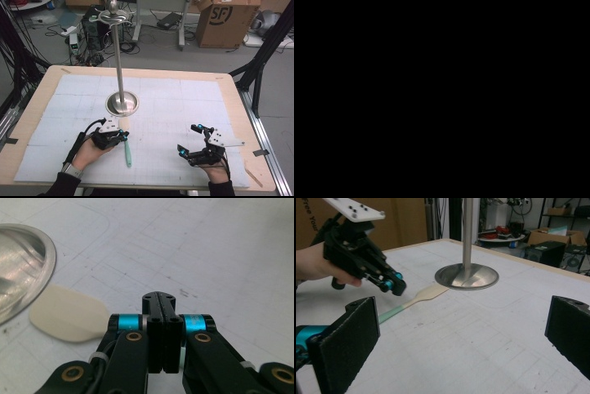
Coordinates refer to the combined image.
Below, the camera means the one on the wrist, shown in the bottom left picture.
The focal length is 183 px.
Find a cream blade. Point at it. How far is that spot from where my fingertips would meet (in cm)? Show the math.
Where the fingertips would meet: pixel (154, 311), depth ≈ 11.4 cm
Cream blade: pixel (66, 317), depth ≈ 14.6 cm
Forward = object depth - fingertip depth = 14.6 - 11.4 = 3.2 cm
Right of the fingertips ≈ -6.8 cm
Down from the fingertips ≈ 0.8 cm
Distance = √(forward² + right² + down²) = √(3.2² + (-6.8)² + 0.8²) = 7.6 cm
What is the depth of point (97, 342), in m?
0.13
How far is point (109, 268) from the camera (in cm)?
17.6
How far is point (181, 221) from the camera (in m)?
0.22
